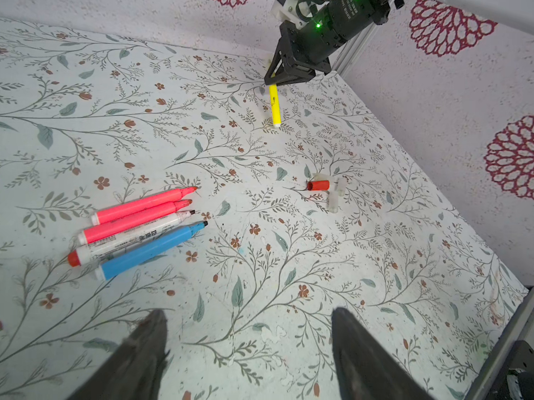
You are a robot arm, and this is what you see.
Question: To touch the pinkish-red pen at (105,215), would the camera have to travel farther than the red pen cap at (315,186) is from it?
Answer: no

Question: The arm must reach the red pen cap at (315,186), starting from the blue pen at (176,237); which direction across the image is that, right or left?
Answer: right

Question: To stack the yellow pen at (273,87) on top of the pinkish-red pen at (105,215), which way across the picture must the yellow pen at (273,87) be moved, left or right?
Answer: left

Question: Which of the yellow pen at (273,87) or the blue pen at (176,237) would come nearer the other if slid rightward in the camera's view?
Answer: the blue pen

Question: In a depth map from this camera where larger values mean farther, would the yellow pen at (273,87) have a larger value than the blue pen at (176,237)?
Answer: yes

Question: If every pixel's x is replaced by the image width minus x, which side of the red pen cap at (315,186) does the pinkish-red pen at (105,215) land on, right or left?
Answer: right

